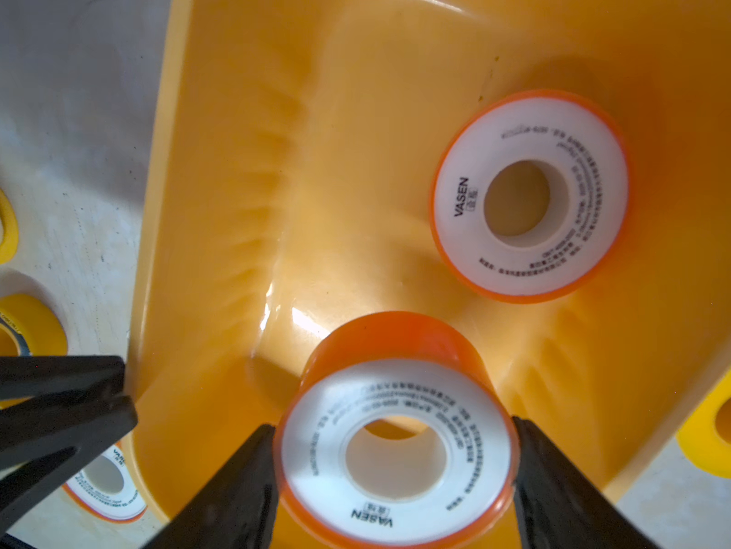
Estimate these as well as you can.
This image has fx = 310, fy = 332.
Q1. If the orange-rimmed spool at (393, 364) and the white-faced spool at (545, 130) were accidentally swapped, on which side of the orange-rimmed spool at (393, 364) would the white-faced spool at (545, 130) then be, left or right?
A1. left

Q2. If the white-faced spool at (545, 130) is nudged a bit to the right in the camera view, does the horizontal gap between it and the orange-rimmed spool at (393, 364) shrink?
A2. no

